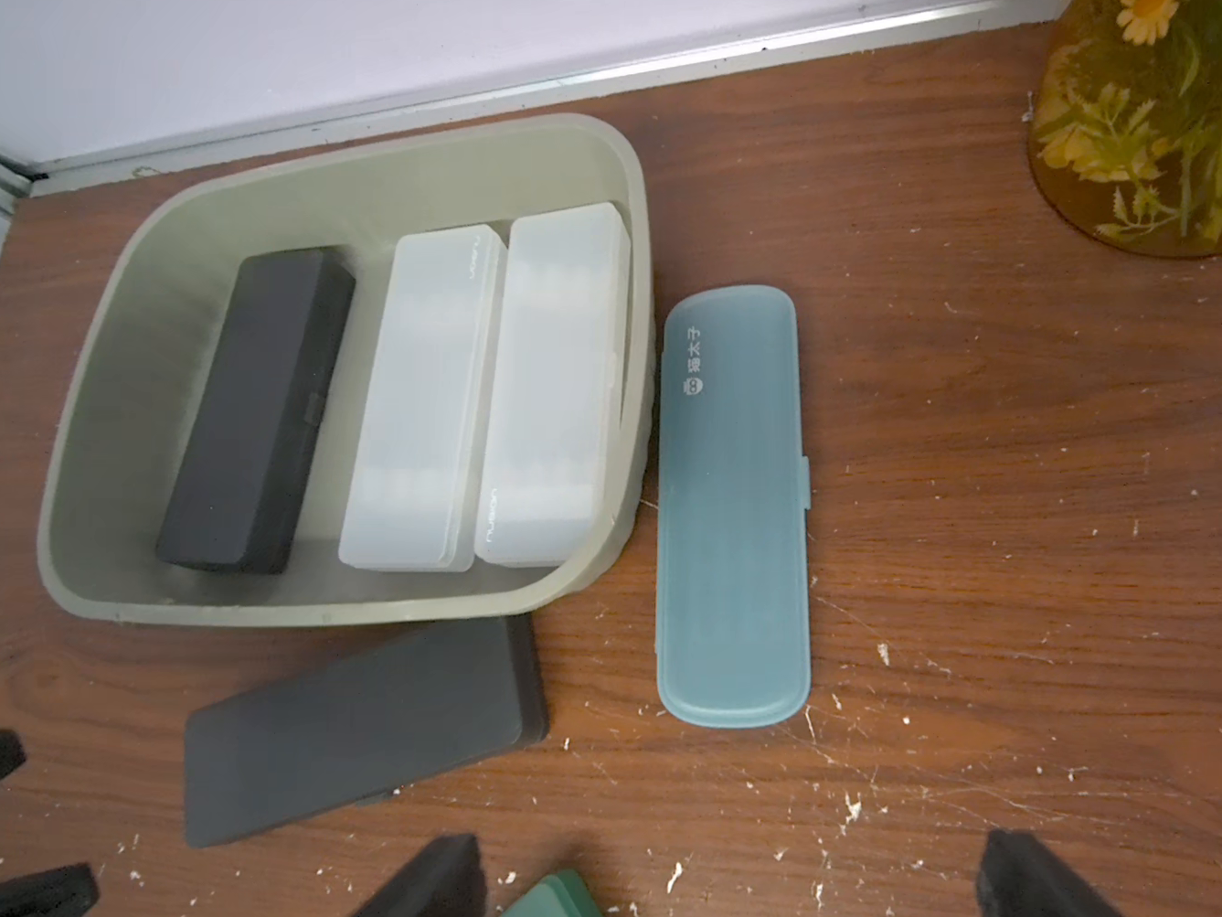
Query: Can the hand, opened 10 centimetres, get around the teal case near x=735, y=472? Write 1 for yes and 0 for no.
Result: 1
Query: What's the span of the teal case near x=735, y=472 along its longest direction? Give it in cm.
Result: 21.8
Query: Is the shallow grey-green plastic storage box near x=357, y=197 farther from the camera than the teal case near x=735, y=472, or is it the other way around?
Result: shallow grey-green plastic storage box
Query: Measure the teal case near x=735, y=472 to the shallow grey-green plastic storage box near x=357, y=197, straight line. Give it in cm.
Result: 29.0
